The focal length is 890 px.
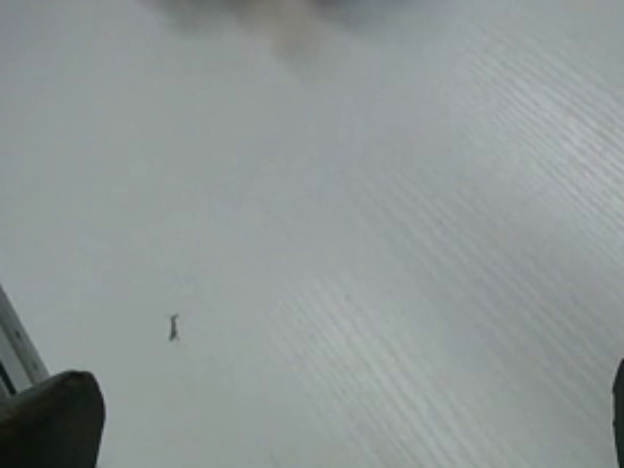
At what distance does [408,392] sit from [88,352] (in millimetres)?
176

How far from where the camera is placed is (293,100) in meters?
0.41

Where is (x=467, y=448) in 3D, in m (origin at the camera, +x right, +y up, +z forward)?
(0.056, -0.078, 0.316)

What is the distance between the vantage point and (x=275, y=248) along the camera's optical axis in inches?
15.34

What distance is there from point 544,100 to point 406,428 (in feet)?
0.44

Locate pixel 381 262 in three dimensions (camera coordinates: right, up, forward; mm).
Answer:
(28, -11, 357)

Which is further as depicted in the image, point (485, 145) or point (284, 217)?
point (284, 217)

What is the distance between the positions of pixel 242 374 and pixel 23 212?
18.1cm

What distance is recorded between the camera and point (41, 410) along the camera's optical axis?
127 millimetres

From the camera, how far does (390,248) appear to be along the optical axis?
0.36 metres

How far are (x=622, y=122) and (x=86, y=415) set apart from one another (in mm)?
236

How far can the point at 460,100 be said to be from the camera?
1.171ft

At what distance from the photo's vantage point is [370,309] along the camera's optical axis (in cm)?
35.4

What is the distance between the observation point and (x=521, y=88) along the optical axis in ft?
1.13

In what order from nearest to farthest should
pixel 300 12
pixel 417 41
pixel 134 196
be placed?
pixel 417 41 → pixel 300 12 → pixel 134 196

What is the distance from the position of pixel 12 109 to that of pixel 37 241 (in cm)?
9.0

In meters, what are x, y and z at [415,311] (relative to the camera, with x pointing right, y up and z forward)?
(0.040, -0.030, 0.343)

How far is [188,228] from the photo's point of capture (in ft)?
1.38

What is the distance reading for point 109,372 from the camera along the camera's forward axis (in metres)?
0.43

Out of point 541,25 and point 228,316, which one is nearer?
point 541,25

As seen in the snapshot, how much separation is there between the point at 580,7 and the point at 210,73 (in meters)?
0.18

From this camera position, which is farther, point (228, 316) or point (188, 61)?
point (188, 61)

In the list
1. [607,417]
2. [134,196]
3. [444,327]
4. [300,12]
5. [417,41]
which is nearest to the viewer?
[607,417]
